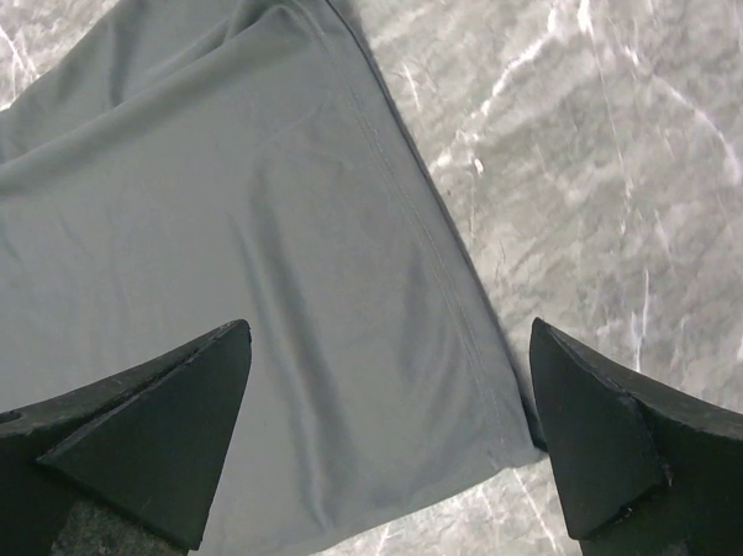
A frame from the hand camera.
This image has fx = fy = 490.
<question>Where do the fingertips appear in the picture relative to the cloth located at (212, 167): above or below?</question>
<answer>below</answer>
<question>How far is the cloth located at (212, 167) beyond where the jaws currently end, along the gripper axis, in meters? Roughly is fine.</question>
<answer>roughly 0.17 m</answer>
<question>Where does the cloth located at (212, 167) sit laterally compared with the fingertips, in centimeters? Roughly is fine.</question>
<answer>left 12 cm</answer>
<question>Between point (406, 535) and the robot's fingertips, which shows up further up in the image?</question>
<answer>the robot's fingertips</answer>
